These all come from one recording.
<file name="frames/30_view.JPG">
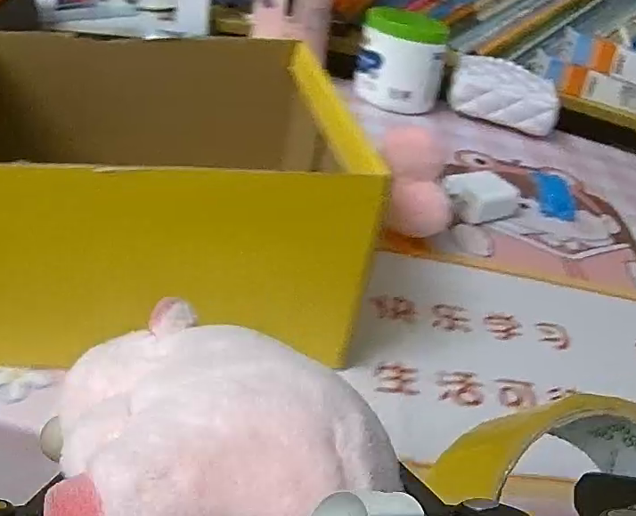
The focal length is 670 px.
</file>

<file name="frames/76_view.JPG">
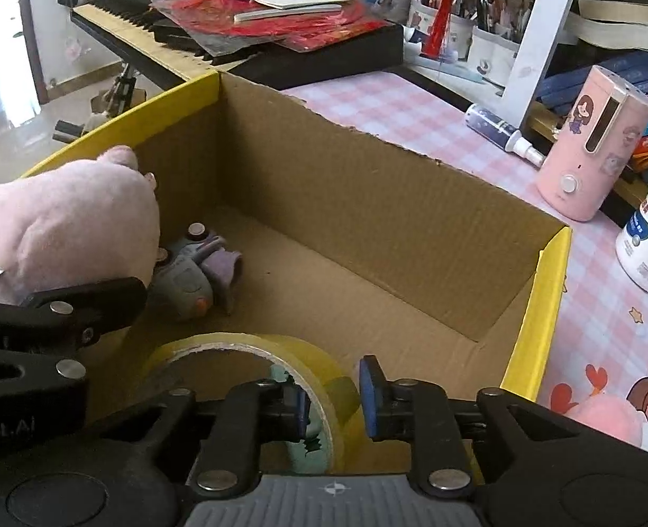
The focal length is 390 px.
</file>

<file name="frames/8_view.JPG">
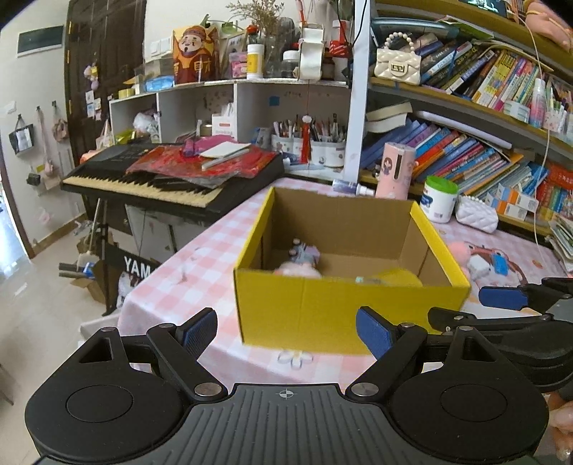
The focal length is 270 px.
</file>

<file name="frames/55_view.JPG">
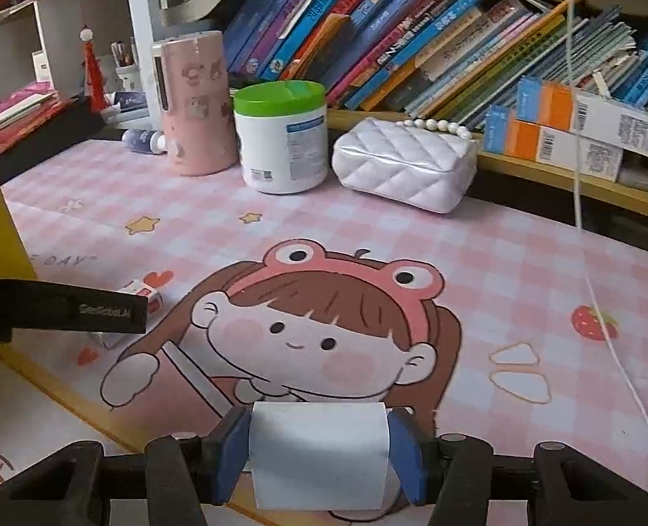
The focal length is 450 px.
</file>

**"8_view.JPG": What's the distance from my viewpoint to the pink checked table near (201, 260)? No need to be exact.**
~45 centimeters.

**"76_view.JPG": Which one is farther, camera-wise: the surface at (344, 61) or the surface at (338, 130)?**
The surface at (344, 61).

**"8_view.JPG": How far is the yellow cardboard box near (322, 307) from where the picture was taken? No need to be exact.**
~26 centimeters.

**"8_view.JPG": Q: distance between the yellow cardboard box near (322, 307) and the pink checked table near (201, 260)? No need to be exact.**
~27 centimeters.

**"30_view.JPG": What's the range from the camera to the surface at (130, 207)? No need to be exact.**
~28 centimeters.

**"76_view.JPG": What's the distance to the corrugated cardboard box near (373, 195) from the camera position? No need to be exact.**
~24 centimeters.

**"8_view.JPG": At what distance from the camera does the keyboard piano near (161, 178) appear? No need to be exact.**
~66 centimeters.

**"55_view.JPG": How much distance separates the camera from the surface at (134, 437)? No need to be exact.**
~23 centimeters.

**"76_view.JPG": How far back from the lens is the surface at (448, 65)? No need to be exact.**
~62 centimeters.

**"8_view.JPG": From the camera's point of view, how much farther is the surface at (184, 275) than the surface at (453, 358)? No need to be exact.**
~35 centimeters.

